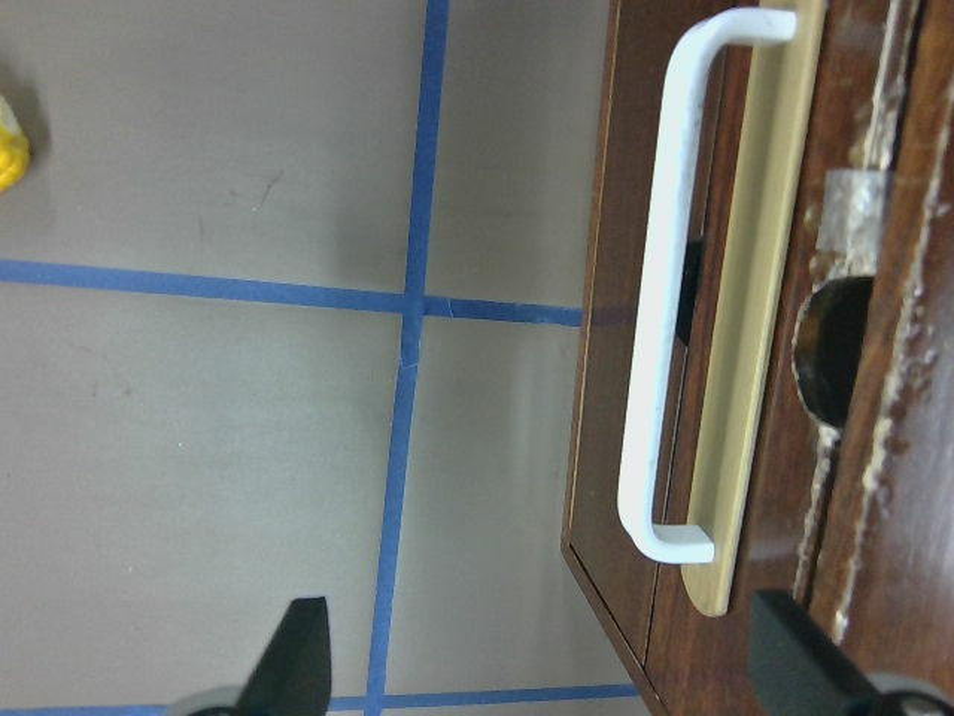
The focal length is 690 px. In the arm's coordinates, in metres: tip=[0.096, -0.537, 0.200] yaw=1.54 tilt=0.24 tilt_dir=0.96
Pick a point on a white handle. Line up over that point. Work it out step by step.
White handle: pixel (750, 26)
Spot straight below the gripper: (426, 377)
Offset right in the image ≈ 0.072 m
Offset up in the image ≈ 0.135 m
Image right, in the arm's axes = (cos(yaw), sin(yaw)) = (cos(1.54), sin(1.54)) = (0.031, 1.000)
Image up, in the arm's axes = (-sin(yaw), cos(yaw)) = (-1.000, 0.031)
Move = offset right × image right + offset up × image up = 0.072 × (0.031, 1.000) + 0.135 × (-1.000, 0.031) = (-0.133, 0.076) m
New position = tip + move = (0.096, -0.537) + (-0.133, 0.076) = (-0.037, -0.461) m
Distance to move = √((-0.133)² + 0.076²) = 0.153 m
Lined up to begin with (within 0.02 m)? 0.153 ≥ 0.02, so no
